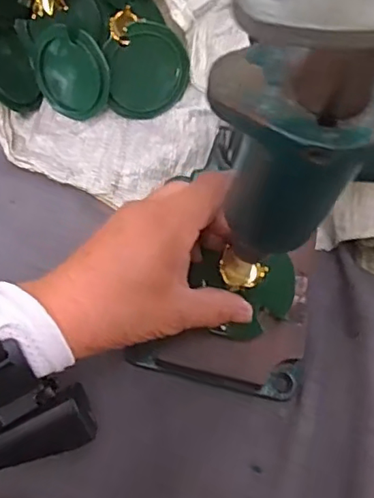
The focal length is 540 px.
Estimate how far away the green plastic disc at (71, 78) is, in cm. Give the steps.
Endpoints: (73, 27), (73, 120)
Physical size ~ 7.6 cm
Size in the image = 120 - 27 = 93 px
Depth = focal length * physical size / size in the image = 540 * 7.6 / 93 = 44.1 cm
